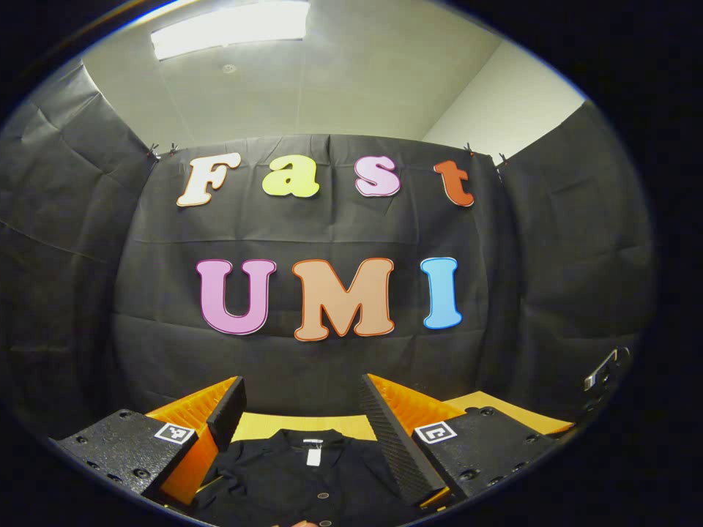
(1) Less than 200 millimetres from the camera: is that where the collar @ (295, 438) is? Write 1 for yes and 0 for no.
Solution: 0
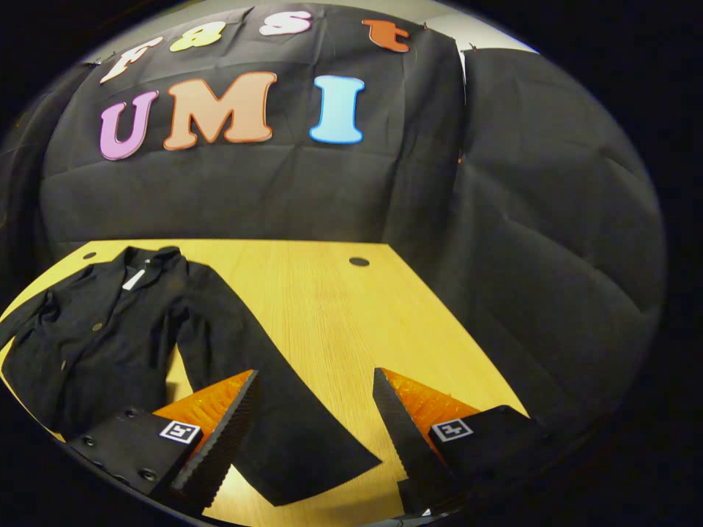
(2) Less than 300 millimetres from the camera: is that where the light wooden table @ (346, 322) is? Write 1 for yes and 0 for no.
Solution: 0
